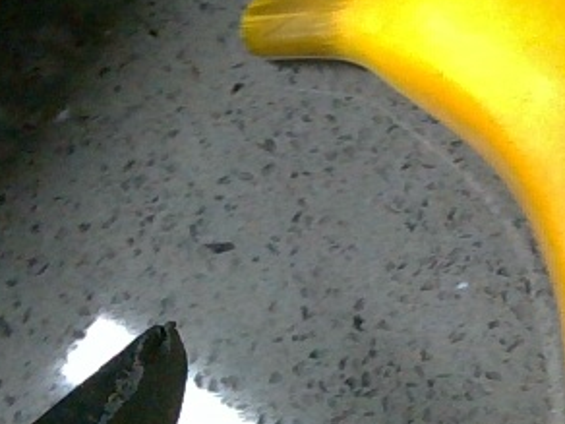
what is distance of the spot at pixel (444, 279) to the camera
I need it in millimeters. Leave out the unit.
159

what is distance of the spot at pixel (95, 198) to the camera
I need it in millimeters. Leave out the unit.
182

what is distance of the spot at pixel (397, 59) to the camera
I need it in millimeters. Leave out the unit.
147

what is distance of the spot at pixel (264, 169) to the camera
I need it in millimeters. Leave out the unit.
173

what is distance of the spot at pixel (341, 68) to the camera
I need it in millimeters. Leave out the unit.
174

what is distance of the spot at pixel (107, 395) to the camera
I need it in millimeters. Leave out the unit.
88

